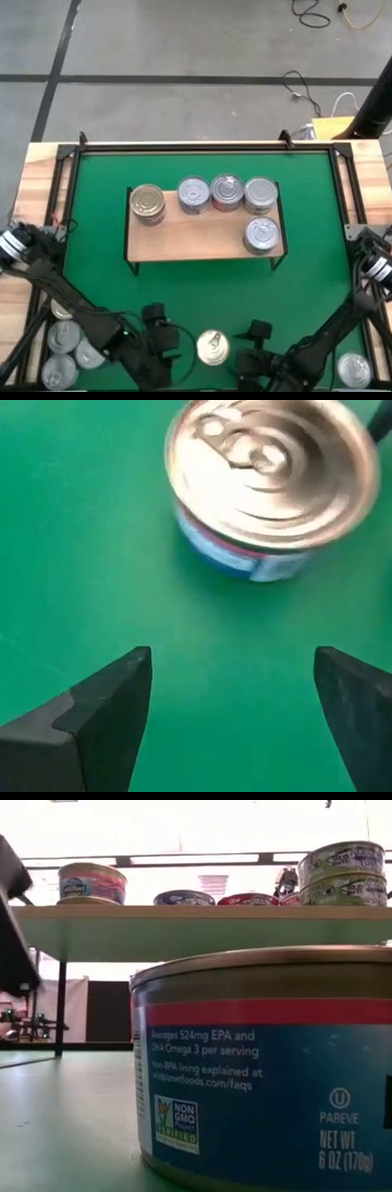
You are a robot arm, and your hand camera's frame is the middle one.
offset from gripper axis to the tin at <270, 481>: Right by 2 cm, up by 5 cm.
fingertips to the tin at <270, 481> along approach axis: 5 cm.
